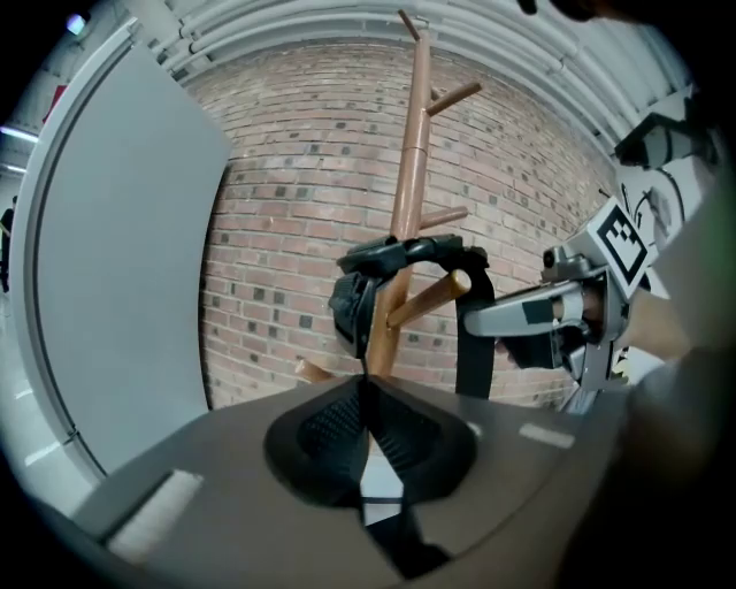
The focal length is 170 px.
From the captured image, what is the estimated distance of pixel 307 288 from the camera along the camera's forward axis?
523 mm

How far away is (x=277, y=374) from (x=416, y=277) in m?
0.59

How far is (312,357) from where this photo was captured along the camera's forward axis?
54.3 centimetres

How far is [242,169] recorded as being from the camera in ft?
1.59

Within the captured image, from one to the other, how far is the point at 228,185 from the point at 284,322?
1.870 ft

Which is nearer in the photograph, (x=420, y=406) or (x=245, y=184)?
(x=420, y=406)

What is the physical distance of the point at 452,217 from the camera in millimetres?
202

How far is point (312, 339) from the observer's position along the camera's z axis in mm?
538

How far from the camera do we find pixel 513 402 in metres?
0.55

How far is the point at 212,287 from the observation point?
1.710 ft

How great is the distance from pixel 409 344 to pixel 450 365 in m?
0.17

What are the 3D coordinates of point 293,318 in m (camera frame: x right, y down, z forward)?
(-0.236, 0.081, 0.531)

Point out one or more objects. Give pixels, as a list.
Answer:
- short peg (430, 298)

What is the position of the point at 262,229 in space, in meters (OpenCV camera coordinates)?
(-0.347, -0.212, 0.506)

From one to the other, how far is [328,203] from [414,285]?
0.38m

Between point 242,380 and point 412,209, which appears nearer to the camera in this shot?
point 412,209

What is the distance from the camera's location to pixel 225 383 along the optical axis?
0.56 m

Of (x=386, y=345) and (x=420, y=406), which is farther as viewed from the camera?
(x=386, y=345)
